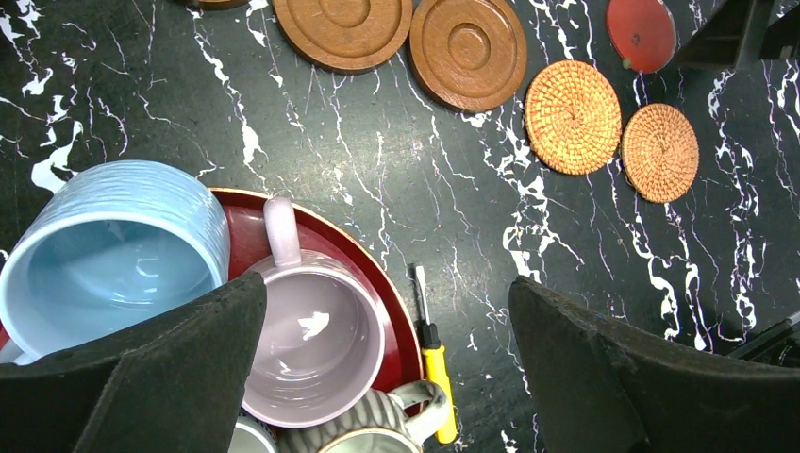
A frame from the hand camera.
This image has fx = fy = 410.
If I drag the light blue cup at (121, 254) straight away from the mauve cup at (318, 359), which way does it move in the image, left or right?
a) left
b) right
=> a)
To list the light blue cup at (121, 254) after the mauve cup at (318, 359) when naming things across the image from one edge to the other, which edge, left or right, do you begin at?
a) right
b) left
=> a)
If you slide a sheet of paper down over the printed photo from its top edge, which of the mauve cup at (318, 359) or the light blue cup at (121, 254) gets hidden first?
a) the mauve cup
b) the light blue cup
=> b)
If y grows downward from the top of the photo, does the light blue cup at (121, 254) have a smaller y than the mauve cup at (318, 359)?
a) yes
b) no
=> a)
